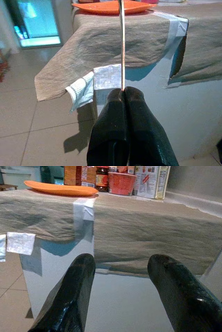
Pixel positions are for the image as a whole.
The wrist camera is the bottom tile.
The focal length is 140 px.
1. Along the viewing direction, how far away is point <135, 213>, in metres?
0.311
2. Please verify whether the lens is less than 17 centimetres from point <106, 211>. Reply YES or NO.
NO.
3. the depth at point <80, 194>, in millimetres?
380
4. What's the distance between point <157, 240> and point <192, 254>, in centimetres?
10.3
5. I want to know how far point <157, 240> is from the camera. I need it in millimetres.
340
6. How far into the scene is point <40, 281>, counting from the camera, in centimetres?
42.7
